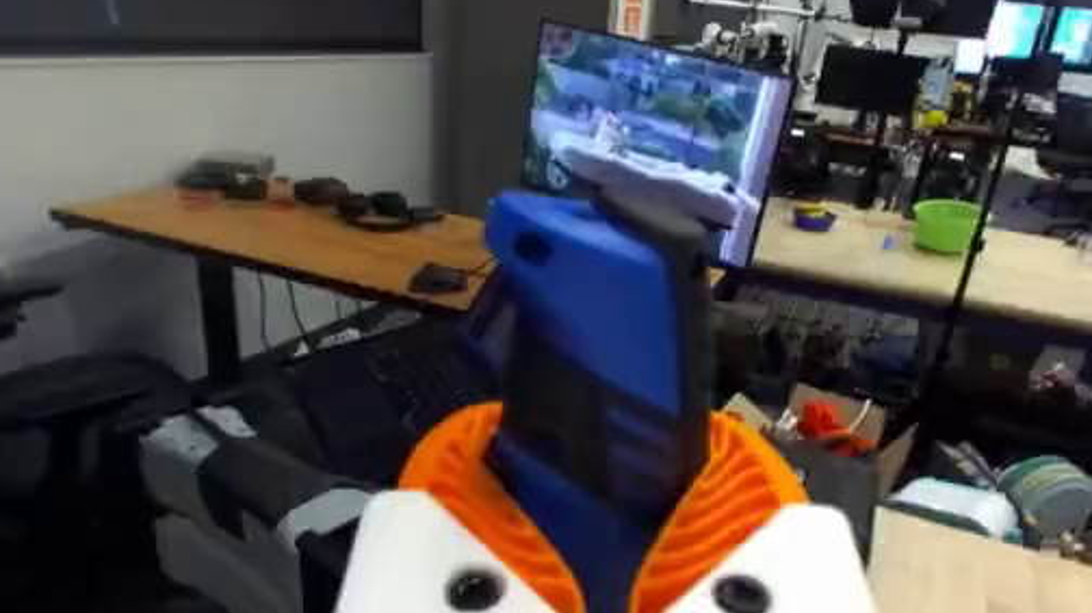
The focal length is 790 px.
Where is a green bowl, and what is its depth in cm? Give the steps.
Position in the image: (945, 217)
Opposite edges: (915, 227), (973, 227)
Size in pixels = 973 - 915 = 58 px
Physical size ≈ 16.6 cm
Distance = focal length × physical size / size in pixels = 790 × 16.6 / 58 = 226.1 cm
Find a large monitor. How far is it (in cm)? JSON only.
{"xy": [655, 115], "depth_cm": 159.5}
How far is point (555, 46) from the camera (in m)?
1.732
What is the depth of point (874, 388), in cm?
291.2
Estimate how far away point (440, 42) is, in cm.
365.0
